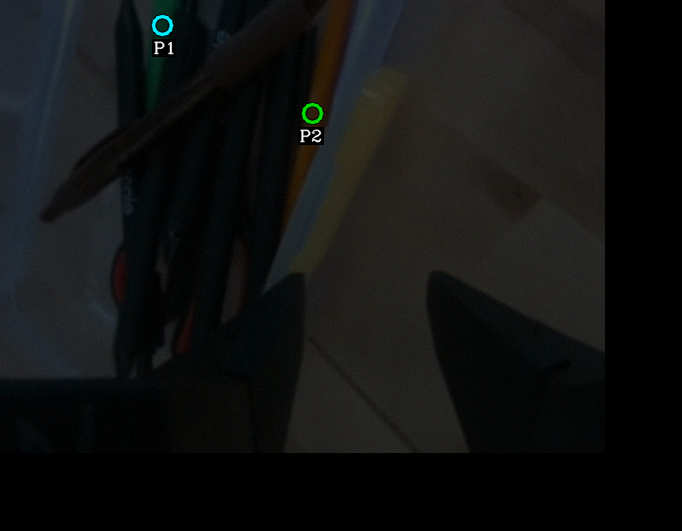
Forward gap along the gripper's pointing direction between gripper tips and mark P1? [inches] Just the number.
2.9
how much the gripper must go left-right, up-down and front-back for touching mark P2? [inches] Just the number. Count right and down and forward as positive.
(-0.7, -1.7, 1.6)
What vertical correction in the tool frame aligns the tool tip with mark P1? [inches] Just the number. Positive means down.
-2.8
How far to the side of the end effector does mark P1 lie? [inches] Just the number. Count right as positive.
-3.0
